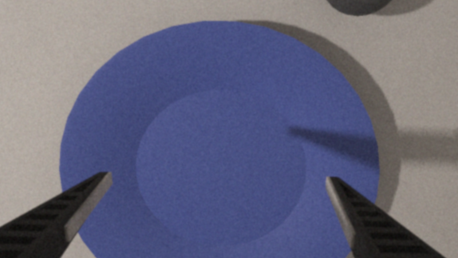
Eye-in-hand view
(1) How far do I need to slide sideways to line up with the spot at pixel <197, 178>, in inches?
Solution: Left by 0.8 in
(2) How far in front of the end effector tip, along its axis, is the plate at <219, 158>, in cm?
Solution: 7.7 cm
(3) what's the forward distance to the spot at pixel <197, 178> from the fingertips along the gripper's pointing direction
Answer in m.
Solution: 0.077 m
